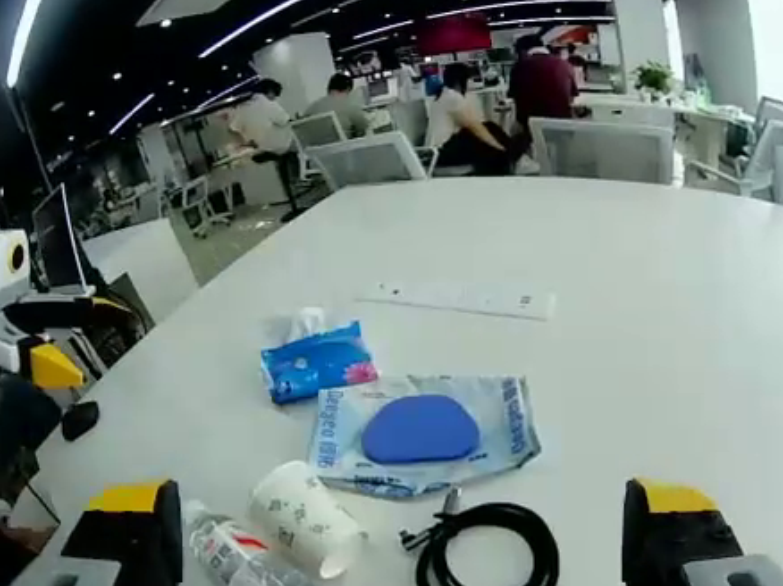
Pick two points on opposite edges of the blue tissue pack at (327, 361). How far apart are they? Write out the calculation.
True size ≈ 12.9 cm
Edges: (268, 381), (366, 349)
Size in pixels = √((366 - 268)² + (381 - 349)²) = 103 px
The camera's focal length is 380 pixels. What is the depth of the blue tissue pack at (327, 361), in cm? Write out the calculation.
Distance = focal length · true size / size in pixels = 380 · 12.9 / 103 = 47.6 cm
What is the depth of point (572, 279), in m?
0.529
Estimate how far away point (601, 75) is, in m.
3.582
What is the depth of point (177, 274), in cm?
205.7
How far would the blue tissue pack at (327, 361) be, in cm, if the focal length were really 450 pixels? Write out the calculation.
Distance = focal length · true size / size in pixels = 450 · 12.9 / 103 = 56.4 cm
